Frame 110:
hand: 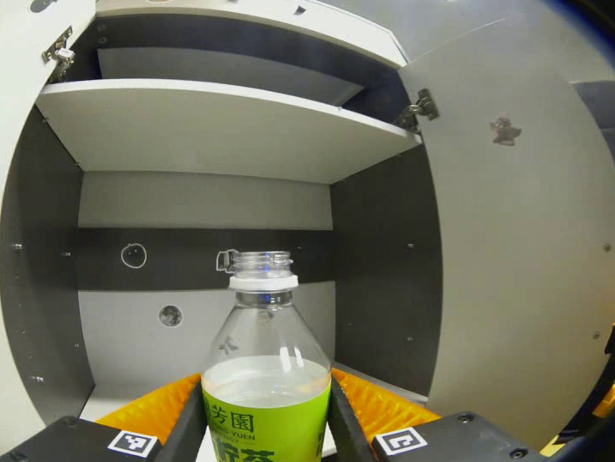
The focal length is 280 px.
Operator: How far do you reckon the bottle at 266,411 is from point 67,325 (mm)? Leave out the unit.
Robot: 368
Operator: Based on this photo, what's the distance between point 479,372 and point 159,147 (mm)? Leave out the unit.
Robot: 549
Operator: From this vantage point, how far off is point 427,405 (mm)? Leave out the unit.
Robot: 300
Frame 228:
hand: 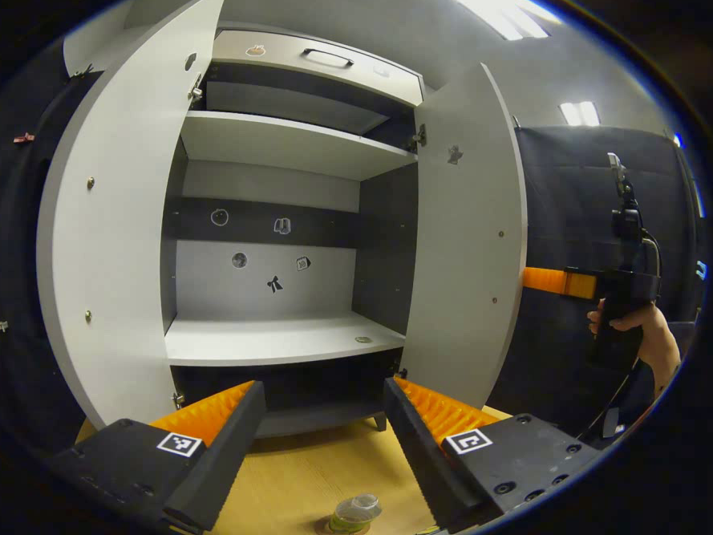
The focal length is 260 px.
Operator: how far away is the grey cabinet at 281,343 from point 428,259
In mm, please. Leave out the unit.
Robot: 338
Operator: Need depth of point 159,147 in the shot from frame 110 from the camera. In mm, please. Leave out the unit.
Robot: 333
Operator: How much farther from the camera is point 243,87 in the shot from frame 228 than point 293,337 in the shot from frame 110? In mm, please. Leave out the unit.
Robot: 299
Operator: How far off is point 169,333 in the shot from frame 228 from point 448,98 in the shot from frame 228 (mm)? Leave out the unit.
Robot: 784
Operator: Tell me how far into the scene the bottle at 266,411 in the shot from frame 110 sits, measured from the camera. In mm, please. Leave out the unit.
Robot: 85
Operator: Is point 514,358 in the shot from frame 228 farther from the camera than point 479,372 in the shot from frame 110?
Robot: yes
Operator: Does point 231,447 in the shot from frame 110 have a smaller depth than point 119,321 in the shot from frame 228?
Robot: yes
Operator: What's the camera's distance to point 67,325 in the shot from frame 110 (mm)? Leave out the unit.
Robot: 253
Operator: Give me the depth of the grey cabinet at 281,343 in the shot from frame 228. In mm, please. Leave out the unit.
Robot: 456
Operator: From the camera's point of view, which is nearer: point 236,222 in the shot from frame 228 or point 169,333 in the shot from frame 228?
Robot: point 169,333 in the shot from frame 228
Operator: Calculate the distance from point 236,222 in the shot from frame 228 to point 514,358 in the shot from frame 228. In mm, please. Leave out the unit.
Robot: 1212
